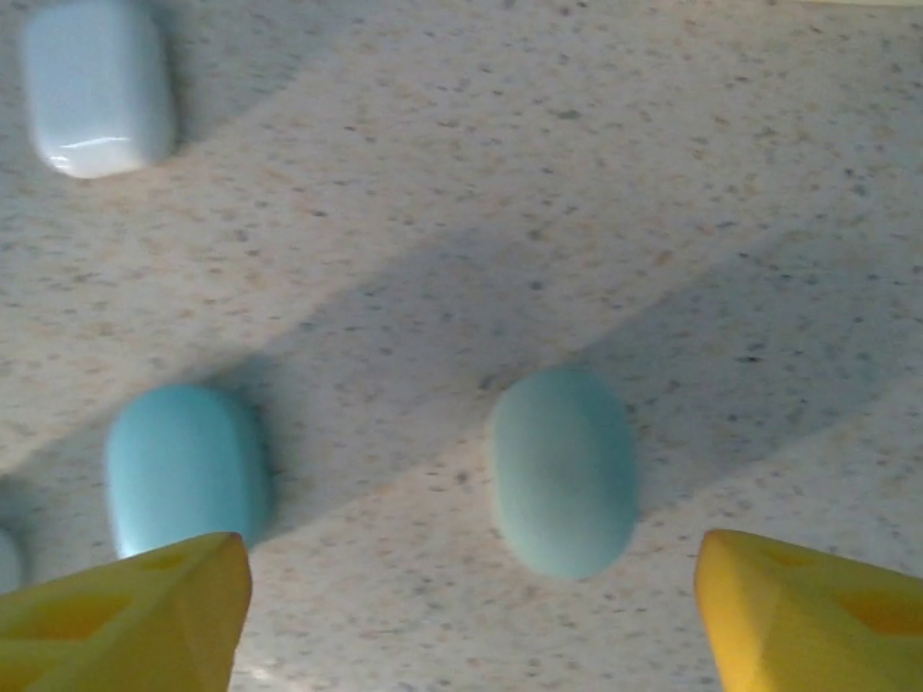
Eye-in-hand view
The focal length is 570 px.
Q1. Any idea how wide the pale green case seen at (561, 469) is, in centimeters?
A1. 4.2 centimeters

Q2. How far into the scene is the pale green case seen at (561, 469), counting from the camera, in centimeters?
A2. 15.7 centimeters

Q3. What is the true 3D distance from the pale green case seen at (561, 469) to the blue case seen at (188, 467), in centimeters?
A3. 10.6 centimeters

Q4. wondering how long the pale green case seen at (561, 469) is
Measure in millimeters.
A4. 58 millimeters

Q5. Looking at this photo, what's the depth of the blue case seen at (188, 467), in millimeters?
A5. 160 millimeters

